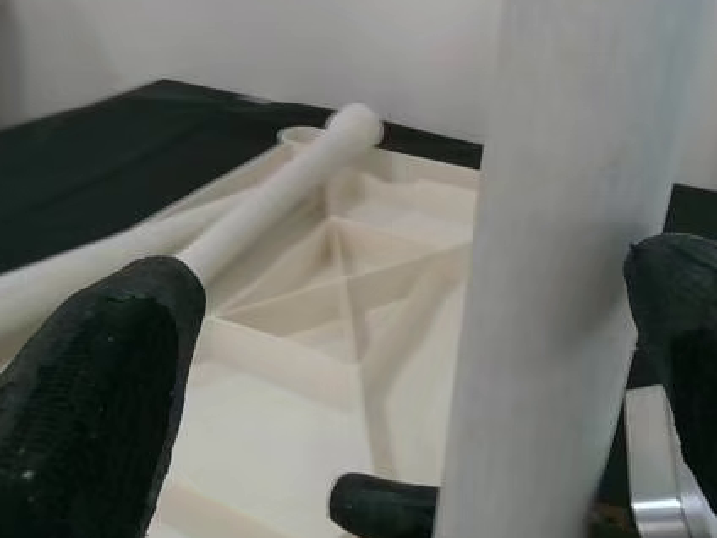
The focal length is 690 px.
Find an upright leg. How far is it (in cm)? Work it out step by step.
Location: (584, 127)
Edge pixels: (480, 179), (666, 203)
Span in the image = sqrt((666 - 480)^2 + (203 - 179)^2) = 188 px
Physical span ≈ 2.8 cm
Distance from the camera = focal length * physical span / span in the image = 690 * 2.8 / 188 = 10.3 cm
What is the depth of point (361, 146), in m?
0.64
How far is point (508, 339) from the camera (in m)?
0.11
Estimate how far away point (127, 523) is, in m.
0.07
